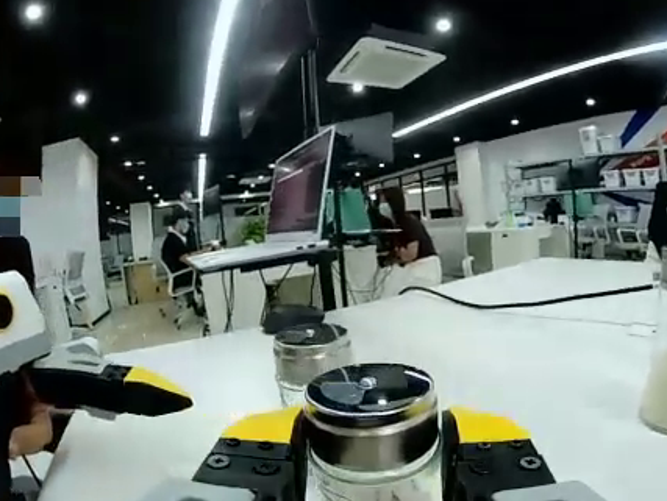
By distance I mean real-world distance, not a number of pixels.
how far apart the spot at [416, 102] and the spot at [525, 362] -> 492.1 centimetres
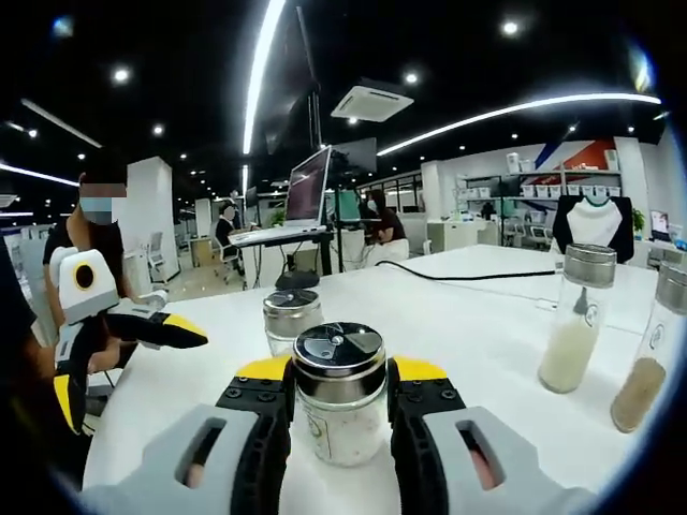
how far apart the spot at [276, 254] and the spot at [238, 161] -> 432.5 centimetres
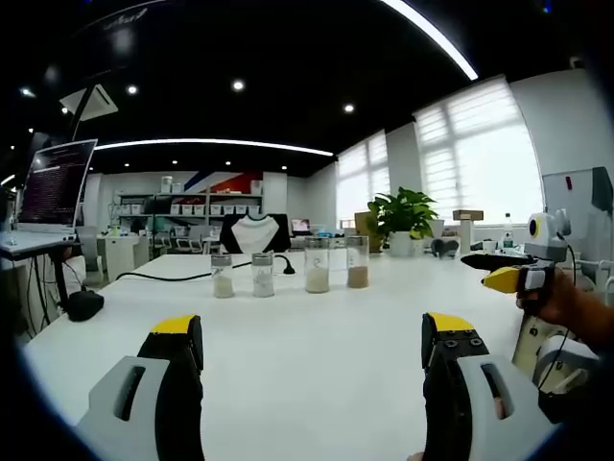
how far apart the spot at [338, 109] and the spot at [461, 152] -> 211.9 centimetres
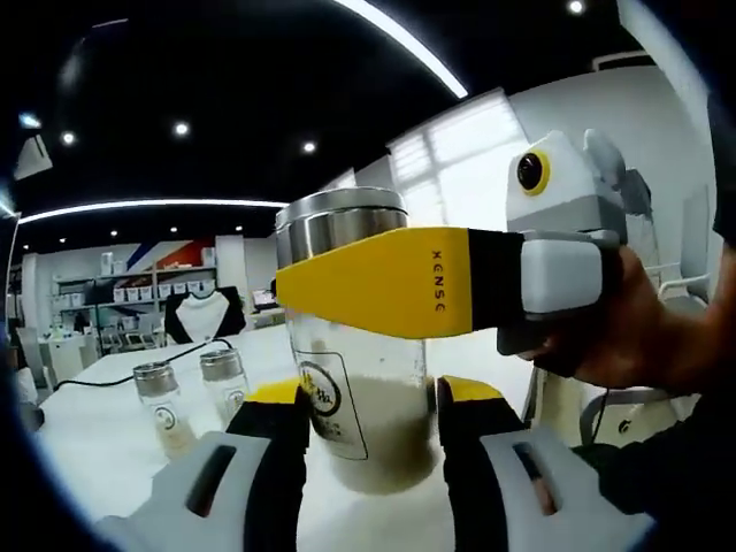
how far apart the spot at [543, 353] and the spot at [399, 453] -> 8.9 centimetres
